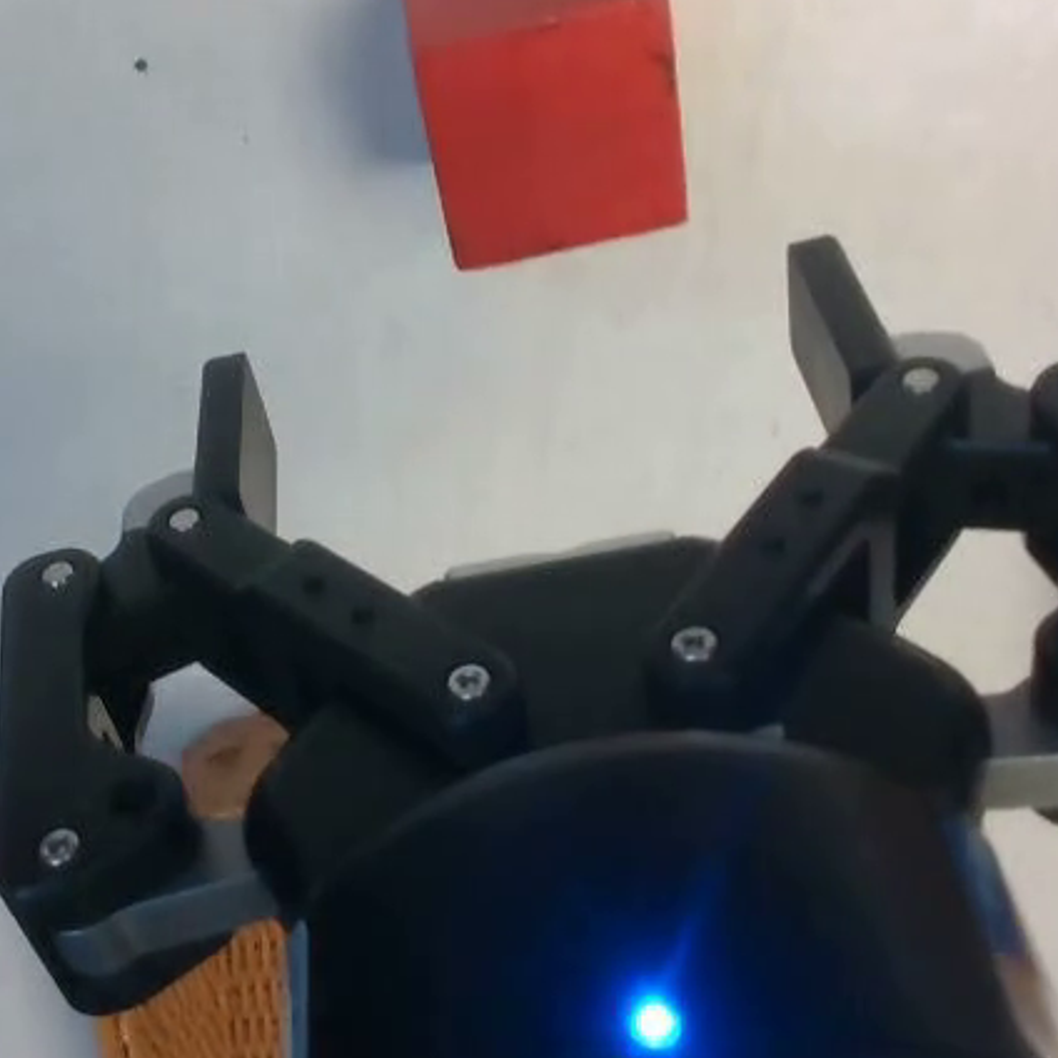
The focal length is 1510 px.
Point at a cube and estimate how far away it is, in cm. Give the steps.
Location: (540, 16)
Edges: (421, 110), (673, 57)
Size in the image = sqrt((673 - 421)^2 + (110 - 57)^2) = 258 px
Real size ≈ 4.7 cm
Depth = focal length * real size / size in the image = 1510 * 4.7 / 258 = 27.5 cm
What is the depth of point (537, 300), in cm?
37.7
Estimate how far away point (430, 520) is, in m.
0.422
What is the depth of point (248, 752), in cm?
45.2
